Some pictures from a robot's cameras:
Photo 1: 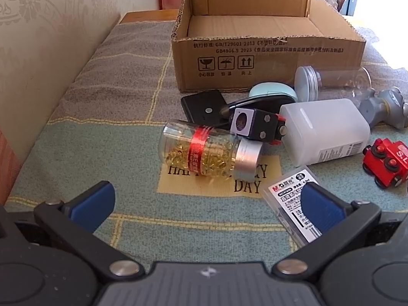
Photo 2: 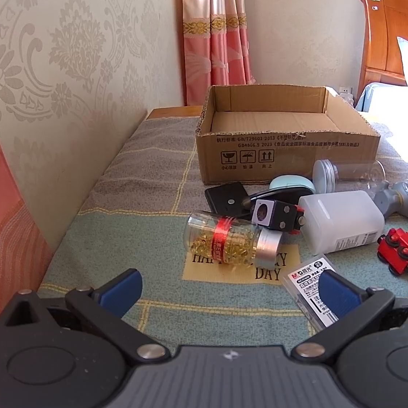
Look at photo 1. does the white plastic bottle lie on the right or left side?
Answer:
right
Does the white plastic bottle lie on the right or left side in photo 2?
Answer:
right
